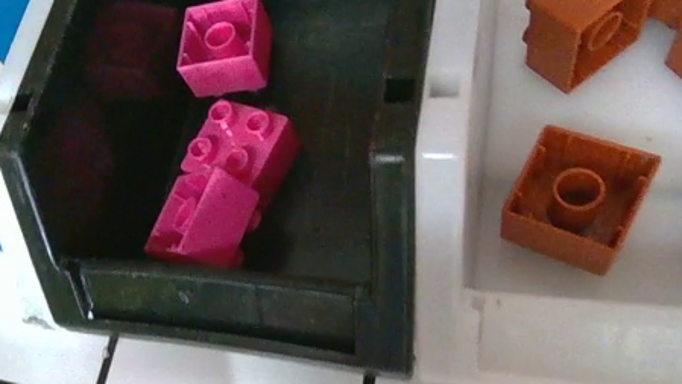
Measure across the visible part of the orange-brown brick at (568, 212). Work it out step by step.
Actual span ≈ 3.5 cm
Edge pixels: (549, 255), (601, 140)
Span in pixels = √((601 - 549)² + (255 - 140)²) = 126 px
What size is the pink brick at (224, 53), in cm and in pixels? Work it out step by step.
Actual span ≈ 3.7 cm
Edge pixels: (218, 1), (230, 92)
Span in pixels = √((230 - 218)² + (92 - 1)²) = 92 px
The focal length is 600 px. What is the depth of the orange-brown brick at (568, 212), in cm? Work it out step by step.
Distance = focal length × actual span / span in pixels = 600 × 3.5 / 126 = 16.7 cm
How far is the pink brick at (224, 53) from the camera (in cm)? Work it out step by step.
Distance = focal length × actual span / span in pixels = 600 × 3.7 / 92 = 24.1 cm
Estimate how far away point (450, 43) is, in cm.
13.7
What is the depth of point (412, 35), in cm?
14.1
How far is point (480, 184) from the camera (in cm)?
18.9
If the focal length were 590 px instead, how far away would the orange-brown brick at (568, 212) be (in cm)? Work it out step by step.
Distance = focal length × actual span / span in pixels = 590 × 3.5 / 126 = 16.4 cm
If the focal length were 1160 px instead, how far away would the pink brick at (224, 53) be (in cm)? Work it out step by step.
Distance = focal length × actual span / span in pixels = 1160 × 3.7 / 92 = 46.7 cm
